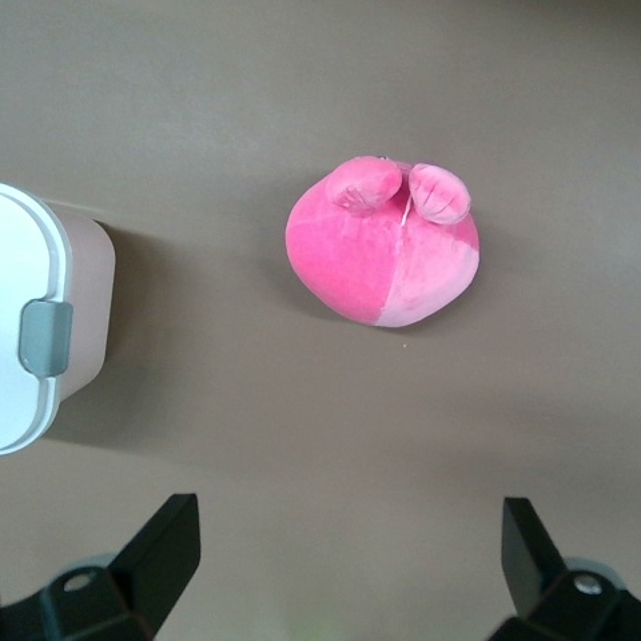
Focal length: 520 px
Question: If the toy at 382,239 shifted slightly right in the frame, would the horizontal distance between the toy at 382,239 and the lid at 15,250 shrink?
Answer: no

Question: Counting everything to the gripper's right as seen by the camera, is the lid at 15,250 one of the things counted?
Answer: no

